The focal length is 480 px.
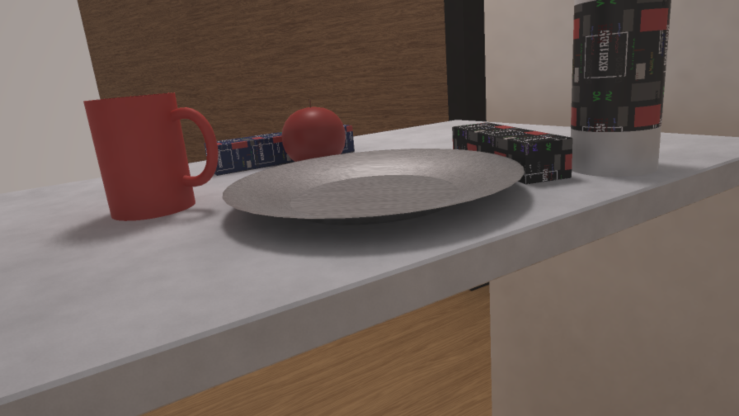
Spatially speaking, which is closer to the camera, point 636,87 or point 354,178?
point 636,87

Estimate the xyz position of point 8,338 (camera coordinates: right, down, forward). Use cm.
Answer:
(-17.6, 6.3, 23.6)

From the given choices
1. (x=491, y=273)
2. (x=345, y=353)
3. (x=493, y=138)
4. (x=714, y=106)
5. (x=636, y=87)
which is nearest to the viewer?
(x=491, y=273)

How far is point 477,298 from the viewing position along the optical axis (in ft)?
7.102

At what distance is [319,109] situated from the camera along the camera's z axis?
581 millimetres

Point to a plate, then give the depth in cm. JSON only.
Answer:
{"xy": [373, 185], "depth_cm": 46.4}

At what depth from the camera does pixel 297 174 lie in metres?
0.499

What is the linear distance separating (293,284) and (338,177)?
0.248m

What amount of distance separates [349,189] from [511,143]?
15.6cm

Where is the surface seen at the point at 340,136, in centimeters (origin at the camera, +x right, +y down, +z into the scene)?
(-3.5, -8.6, 58.2)

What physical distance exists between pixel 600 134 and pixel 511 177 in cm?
11.4

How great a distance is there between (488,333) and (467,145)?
1487mm

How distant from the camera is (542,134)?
464 millimetres

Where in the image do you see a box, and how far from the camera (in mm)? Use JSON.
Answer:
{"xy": [520, 148], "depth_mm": 433}

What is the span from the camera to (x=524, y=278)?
1026 millimetres

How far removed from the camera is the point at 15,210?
0.513 m

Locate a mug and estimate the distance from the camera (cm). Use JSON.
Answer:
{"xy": [147, 154], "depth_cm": 41.8}

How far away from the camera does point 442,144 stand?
27.29 inches

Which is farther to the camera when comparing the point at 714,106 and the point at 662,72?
the point at 714,106

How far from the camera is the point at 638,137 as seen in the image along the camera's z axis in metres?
0.421
